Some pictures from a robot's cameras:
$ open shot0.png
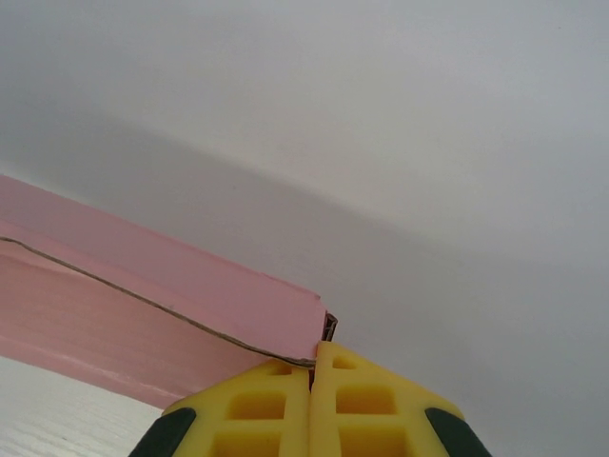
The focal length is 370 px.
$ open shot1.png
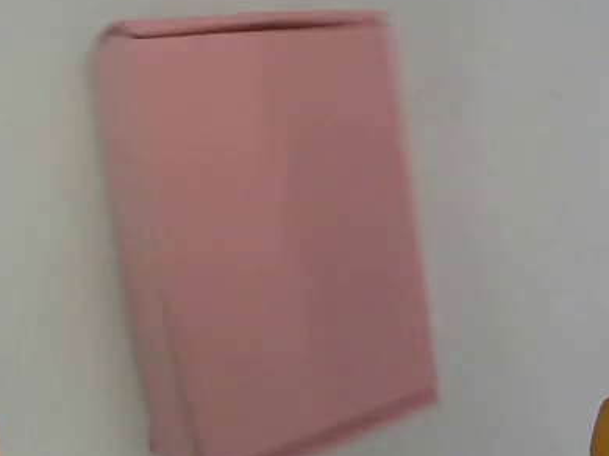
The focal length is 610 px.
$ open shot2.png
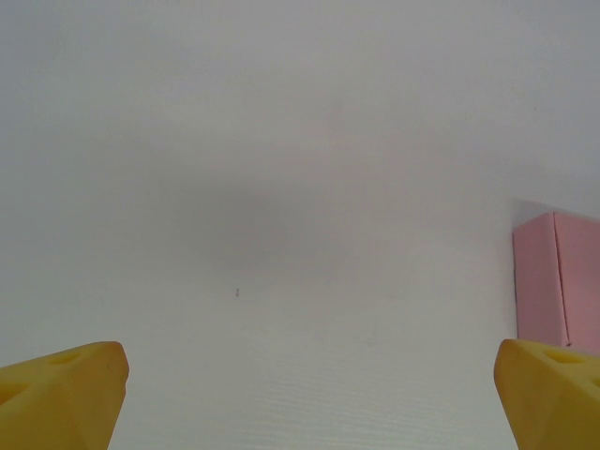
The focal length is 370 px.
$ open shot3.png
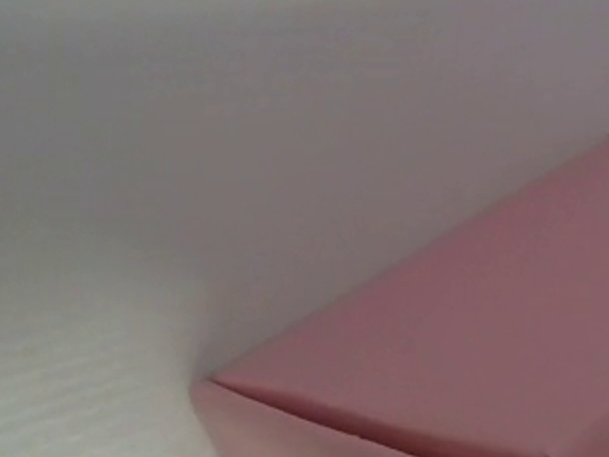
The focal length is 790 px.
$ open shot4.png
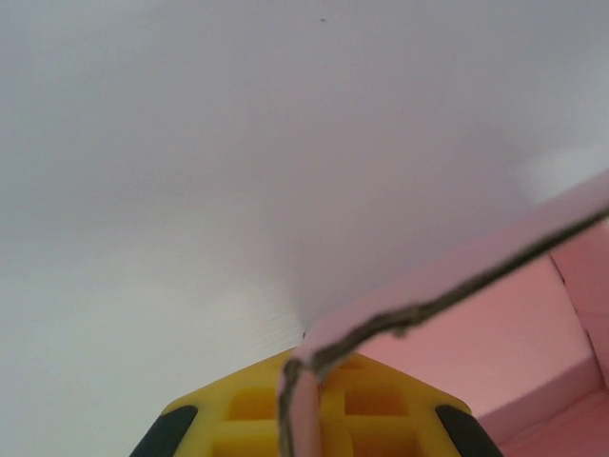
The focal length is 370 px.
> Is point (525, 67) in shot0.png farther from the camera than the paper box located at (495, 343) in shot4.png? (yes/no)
Yes.
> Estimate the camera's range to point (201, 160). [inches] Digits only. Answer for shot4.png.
8.2
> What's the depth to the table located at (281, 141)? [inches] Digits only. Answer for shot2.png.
12.0
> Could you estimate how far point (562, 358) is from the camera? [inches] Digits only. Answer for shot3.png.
4.2
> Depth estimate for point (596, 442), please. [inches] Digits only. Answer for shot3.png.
3.4
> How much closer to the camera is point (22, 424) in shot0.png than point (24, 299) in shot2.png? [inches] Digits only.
1.5
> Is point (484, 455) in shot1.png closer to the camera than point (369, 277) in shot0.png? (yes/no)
No.
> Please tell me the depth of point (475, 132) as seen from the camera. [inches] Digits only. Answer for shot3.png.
8.0
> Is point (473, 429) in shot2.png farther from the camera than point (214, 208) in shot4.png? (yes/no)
Yes.
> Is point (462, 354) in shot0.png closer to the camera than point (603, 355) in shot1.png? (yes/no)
Yes.
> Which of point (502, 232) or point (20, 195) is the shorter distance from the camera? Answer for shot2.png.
point (20, 195)
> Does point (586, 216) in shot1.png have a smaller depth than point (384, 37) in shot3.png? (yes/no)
No.
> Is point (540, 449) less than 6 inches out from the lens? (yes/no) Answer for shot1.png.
No.
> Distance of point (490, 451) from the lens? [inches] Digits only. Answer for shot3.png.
3.6
